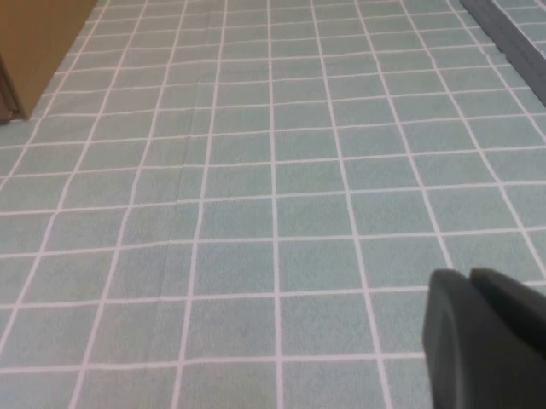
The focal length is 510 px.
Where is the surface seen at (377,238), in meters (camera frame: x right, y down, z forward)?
(0.066, 0.017, 0.306)

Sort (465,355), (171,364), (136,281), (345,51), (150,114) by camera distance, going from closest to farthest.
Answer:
(465,355), (171,364), (136,281), (150,114), (345,51)

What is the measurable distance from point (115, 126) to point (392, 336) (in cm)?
27.1

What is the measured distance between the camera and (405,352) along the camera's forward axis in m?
0.250

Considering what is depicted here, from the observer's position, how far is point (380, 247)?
0.301 meters

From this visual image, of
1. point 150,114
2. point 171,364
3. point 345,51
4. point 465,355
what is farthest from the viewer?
point 345,51

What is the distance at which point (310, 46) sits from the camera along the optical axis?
0.494 metres

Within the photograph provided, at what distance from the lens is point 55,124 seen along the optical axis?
0.419m

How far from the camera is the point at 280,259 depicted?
298 mm

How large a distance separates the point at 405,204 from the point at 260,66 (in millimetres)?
213

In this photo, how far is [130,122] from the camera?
1.362 ft

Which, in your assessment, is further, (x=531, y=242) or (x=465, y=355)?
(x=531, y=242)

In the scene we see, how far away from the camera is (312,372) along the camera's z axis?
0.245 meters

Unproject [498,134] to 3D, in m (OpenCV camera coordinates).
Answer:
(0.168, -0.055, 0.376)

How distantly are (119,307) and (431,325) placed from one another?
8.05 inches

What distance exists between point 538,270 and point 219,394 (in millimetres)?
183

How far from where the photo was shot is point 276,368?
24.8 centimetres

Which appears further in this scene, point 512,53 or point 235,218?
point 512,53

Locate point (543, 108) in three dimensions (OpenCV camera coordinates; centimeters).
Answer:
(21.2, -7.8, 39.7)

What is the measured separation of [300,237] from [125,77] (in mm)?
258

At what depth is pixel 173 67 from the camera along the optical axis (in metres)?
0.479

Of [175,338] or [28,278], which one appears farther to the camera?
[28,278]

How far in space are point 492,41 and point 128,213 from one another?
369 mm
